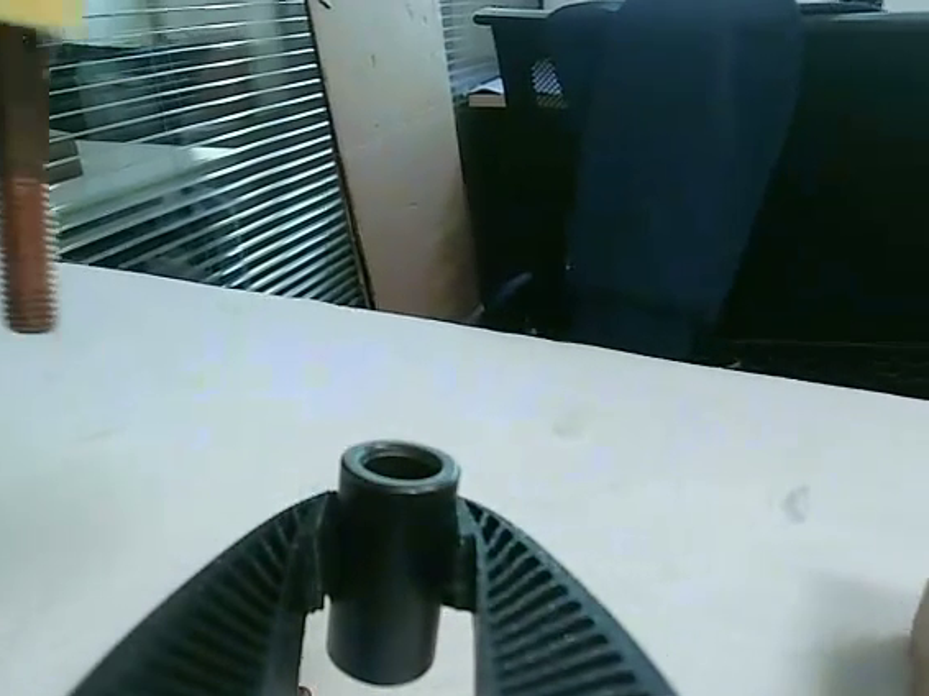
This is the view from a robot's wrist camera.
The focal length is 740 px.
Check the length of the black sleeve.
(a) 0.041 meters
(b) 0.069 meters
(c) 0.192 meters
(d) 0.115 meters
(a) 0.041 meters
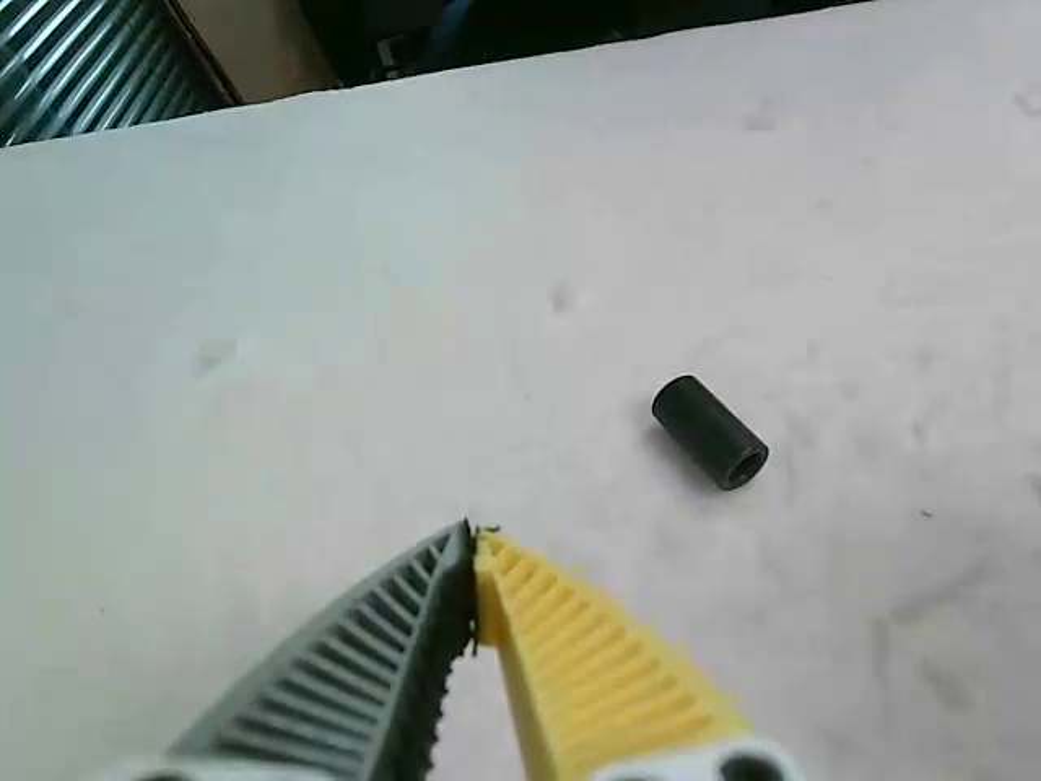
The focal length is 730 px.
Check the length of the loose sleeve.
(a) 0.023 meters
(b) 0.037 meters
(b) 0.037 meters
